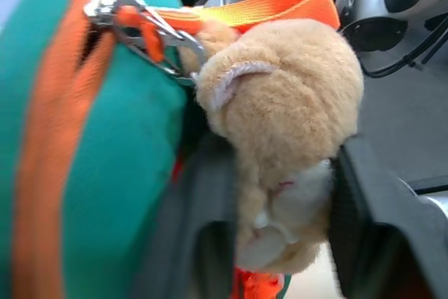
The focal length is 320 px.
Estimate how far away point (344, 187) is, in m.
0.070
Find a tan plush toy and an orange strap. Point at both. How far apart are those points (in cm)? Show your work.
Tan plush toy: pixel (280, 85), depth ~ 7.4 cm
Orange strap: pixel (307, 1), depth ~ 11.5 cm
Gap in the image plane ~ 3.6 cm
Depth gap = 11.5 - 7.4 = 4.1 cm
Straight-line distance = sqrt(gap in the image plane**2 + depth gap**2) = sqrt(3.6**2 + 4.1**2) = 5.5 cm
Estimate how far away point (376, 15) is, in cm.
31.5
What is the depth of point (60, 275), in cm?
6.7
